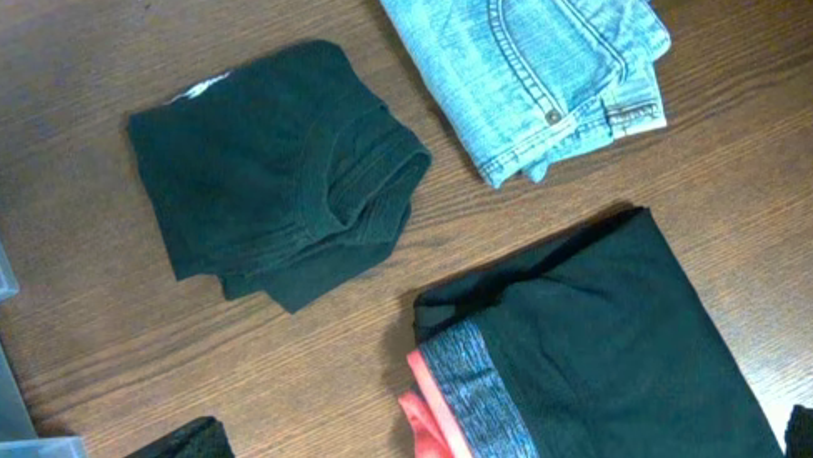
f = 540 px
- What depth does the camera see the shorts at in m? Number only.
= 0.332
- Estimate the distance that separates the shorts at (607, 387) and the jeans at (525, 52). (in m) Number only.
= 0.218
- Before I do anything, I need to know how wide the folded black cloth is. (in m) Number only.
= 0.166
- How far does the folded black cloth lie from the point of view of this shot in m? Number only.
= 0.336
